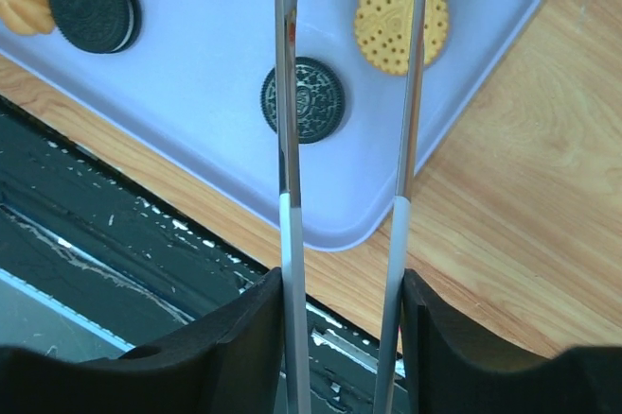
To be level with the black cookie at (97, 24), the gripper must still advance 144 mm.
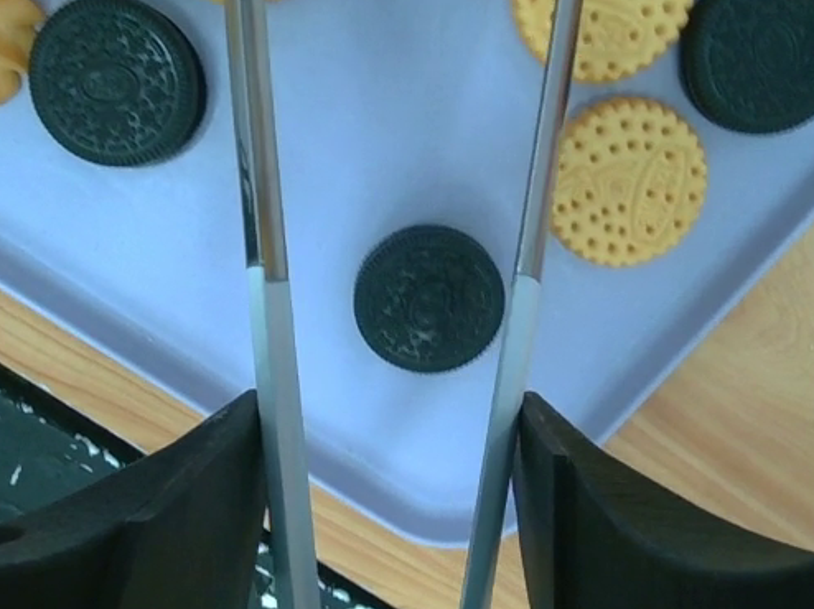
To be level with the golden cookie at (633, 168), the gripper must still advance 80 mm.
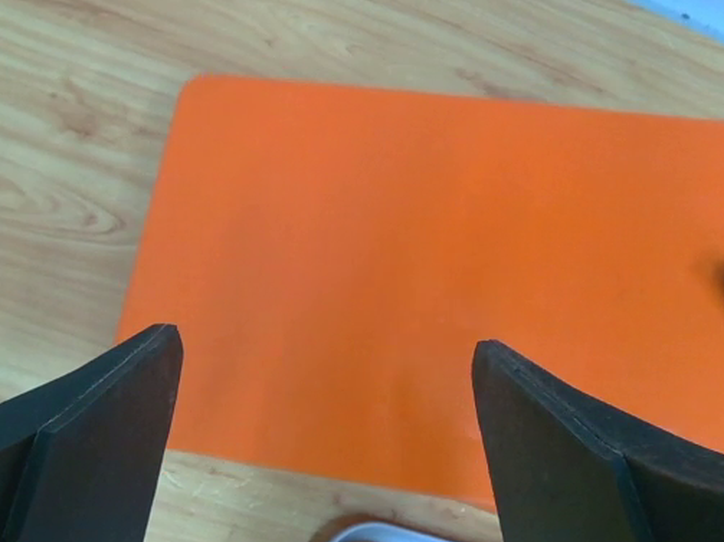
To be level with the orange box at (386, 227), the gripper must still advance 132 mm.
